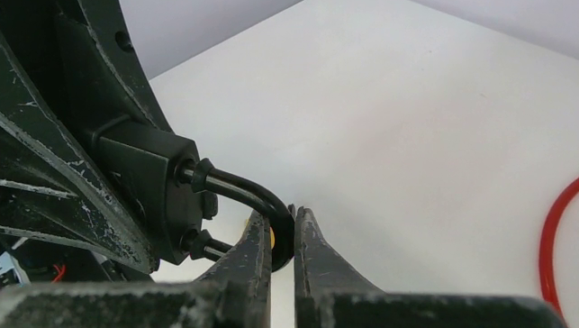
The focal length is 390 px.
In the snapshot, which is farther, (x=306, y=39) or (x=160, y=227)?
(x=306, y=39)

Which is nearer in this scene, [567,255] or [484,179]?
[567,255]

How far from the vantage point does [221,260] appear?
0.313ft

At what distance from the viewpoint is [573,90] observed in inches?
22.78

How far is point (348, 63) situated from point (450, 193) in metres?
0.304

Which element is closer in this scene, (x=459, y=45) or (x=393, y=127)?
(x=393, y=127)

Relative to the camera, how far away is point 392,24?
743mm

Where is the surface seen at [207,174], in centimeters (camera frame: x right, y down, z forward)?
(-2.9, 0.4, 13.7)

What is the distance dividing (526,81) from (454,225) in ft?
1.015

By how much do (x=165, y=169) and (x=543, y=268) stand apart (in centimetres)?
41.9

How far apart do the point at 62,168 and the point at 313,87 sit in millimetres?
539

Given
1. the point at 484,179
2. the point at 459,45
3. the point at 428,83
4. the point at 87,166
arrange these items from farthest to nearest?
the point at 459,45 > the point at 428,83 > the point at 484,179 > the point at 87,166

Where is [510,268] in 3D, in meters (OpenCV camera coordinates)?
(0.232, 0.111, 0.406)

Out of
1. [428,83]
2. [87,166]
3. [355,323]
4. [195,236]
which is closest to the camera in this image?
[355,323]

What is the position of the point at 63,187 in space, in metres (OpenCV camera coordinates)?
(-0.079, 0.008, 0.134)

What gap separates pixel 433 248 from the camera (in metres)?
0.429

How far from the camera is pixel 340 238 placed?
1.469ft

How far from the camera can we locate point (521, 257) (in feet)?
1.354

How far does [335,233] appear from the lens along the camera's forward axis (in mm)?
452

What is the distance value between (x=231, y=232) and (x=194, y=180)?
0.341 meters

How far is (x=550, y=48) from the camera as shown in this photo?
653 mm

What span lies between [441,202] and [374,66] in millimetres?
290

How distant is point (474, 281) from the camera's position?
39.9 cm
